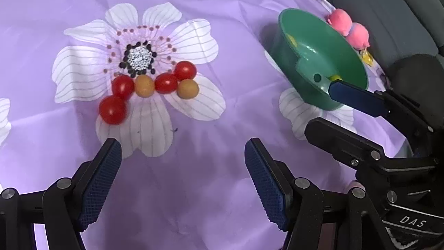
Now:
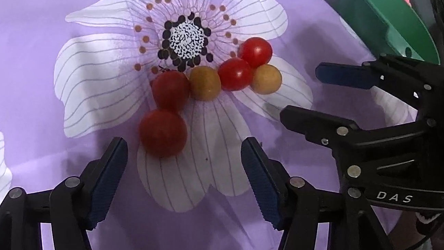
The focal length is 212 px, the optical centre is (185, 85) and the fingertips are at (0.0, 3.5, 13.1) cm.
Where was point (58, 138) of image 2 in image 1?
[50, 103]
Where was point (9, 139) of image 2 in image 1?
[13, 104]
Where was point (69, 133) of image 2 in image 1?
[57, 101]
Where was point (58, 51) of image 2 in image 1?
[57, 53]
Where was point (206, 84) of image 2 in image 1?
[144, 86]
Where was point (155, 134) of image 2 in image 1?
[108, 110]
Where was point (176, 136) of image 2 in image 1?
[121, 114]
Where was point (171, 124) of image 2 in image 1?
[119, 107]
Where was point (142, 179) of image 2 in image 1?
[97, 134]
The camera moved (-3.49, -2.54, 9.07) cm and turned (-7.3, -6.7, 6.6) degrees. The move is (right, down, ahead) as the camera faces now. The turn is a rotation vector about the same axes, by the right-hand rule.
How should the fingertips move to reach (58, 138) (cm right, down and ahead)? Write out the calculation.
Match in image 1: (50, 103)
Lens distortion: significant, but it mostly cancels in the depth
Without the rotation = (50, 103) rotated by (7.3, 6.7, -6.6) degrees = (84, 89)
Parallax in y = 89 - 138 = -49 px
Pixels from centre = 89 - 85 = 4 px
Depth = (focal length · move down - pixels from centre · move ahead) / parallax = (212 · (-2.54) - 4 · 9.07) / (-49) = (-538.48 - 36.28) / (-49) = -574.76 / (-49) = 11.7 cm
Right of the camera ≈ -8.2 cm
Down from the camera ≈ 3.5 cm
Offset = (right, down, depth) - fingertips = (-8.2, 3.5, 11.7) - (0.0, 3.5, 13.1) = (-8.2, 0.0, -1.4) cm
Between the fingers? no
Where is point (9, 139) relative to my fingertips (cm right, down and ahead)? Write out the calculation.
Match in image 1: (13, 104)
Lens distortion: significant, but it mostly cancels in the depth
Without the rotation = (13, 104) rotated by (7.3, 6.7, -6.6) degrees = (53, 93)
Parallax in y = 93 - 139 = -46 px
Pixels from centre = 93 - 85 = 8 px
Depth = (focal length · move down - pixels from centre · move ahead) / parallax = (212 · (-2.54) - 8 · 9.07) / (-46) = (-538.48 - 72.56) / (-46) = -611.04 / (-46) = 13.3 cm
Right of the camera ≈ -15.4 cm
Down from the camera ≈ 4.8 cm
Offset = (right, down, depth) - fingertips = (-15.4, 4.8, 13.3) - (0.0, 3.5, 13.1) = (-15.4, 1.3, 0.2) cm
Between the fingers? no
